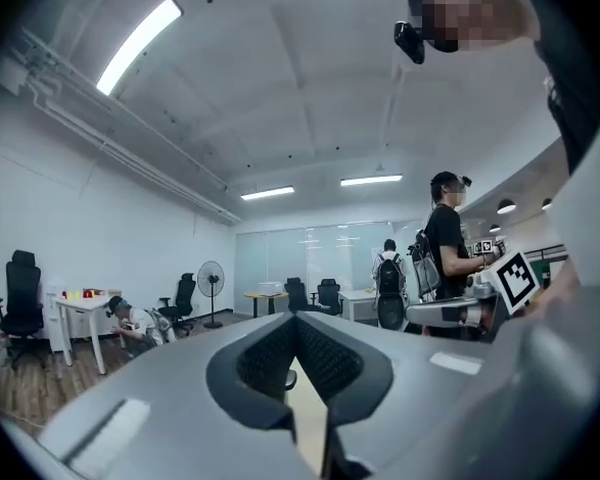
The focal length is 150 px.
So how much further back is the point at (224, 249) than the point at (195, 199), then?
Something like 138 cm.
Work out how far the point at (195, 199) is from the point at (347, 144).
That's roughly 360 cm.
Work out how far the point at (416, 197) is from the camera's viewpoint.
Approximately 378 cm.
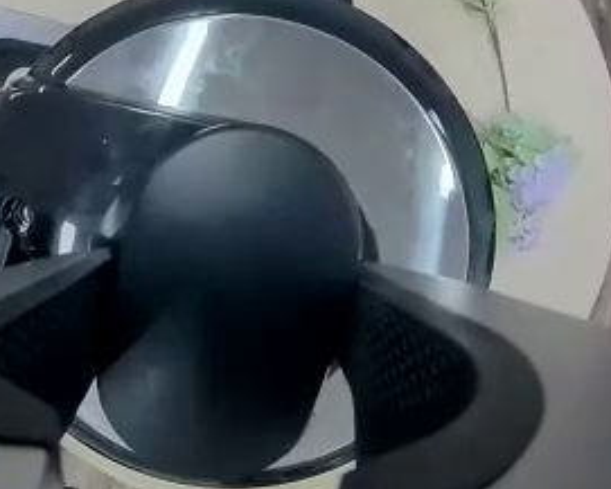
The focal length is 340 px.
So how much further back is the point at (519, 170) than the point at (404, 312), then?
Something like 24 cm.
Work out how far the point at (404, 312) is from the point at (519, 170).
That's roughly 32 cm.
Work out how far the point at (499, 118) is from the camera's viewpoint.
Approximately 39 cm.
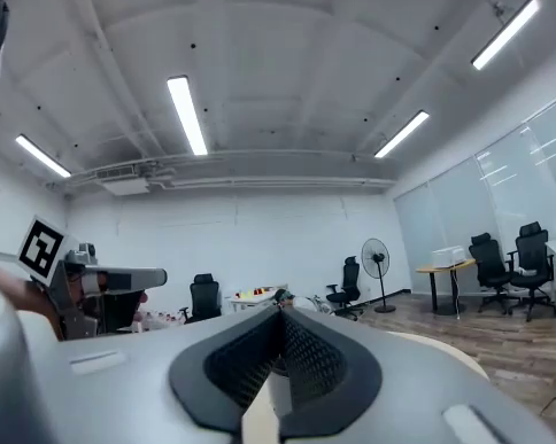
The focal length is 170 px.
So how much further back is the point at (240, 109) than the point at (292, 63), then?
Something like 74 cm.
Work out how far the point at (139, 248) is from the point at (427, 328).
That's roughly 510 cm.
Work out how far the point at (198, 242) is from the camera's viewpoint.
Approximately 325 cm.
